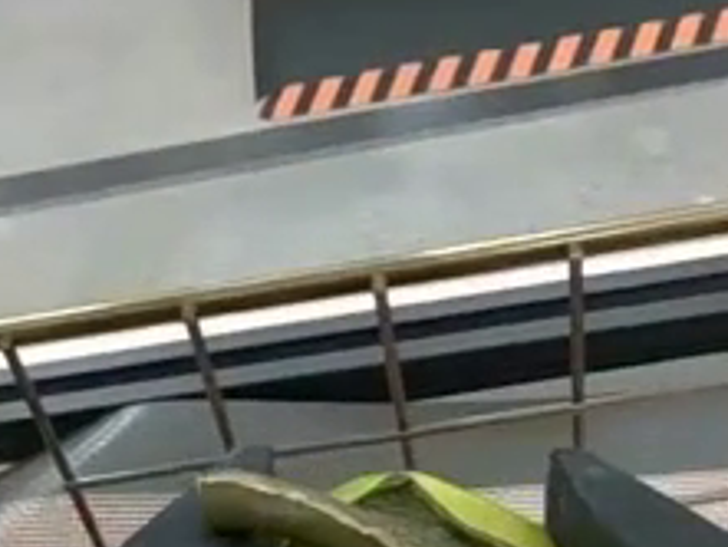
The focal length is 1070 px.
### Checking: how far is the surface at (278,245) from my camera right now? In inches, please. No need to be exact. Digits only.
59

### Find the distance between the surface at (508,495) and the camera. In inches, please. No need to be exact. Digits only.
10

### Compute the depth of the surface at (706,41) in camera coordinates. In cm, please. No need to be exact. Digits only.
168

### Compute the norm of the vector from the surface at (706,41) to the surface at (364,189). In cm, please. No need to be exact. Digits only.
59

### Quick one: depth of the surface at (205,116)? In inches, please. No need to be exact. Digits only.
68

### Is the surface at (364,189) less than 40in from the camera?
No

